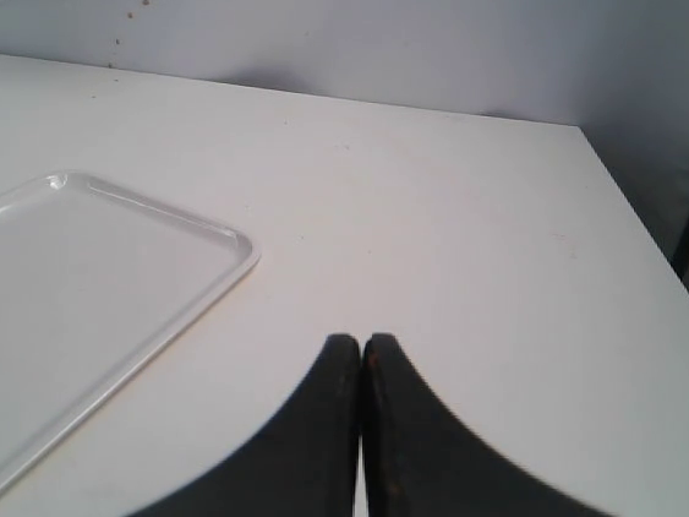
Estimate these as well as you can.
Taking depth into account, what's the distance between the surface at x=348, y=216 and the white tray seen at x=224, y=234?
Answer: 109 mm.
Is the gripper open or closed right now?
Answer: The gripper looks closed or very nearly so, with its two fingers side by side.
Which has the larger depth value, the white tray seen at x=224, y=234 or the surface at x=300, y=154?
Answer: The surface at x=300, y=154.
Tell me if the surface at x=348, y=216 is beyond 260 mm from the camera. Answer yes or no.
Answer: Yes.
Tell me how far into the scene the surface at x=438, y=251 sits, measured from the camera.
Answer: 476 mm.
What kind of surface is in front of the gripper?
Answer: It's a plain white tabletop.
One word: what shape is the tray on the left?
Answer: Rectangular
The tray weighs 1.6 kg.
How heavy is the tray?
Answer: 1.6 kg
